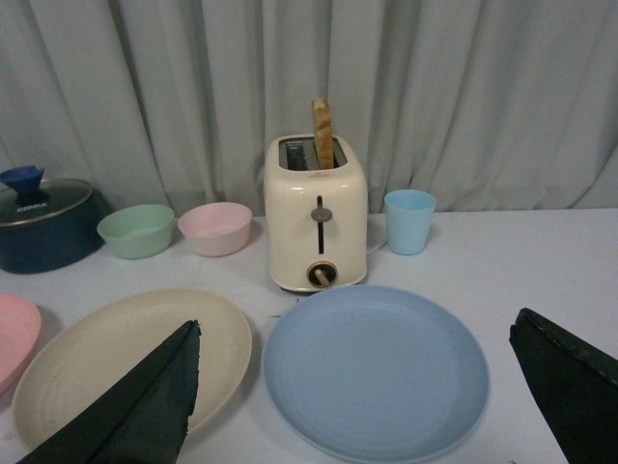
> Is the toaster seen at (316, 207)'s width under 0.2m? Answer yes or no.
Yes.
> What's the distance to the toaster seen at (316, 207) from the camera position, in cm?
45.4cm.
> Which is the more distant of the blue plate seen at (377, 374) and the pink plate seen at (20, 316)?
The pink plate.
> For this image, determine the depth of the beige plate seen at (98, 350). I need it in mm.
427mm.
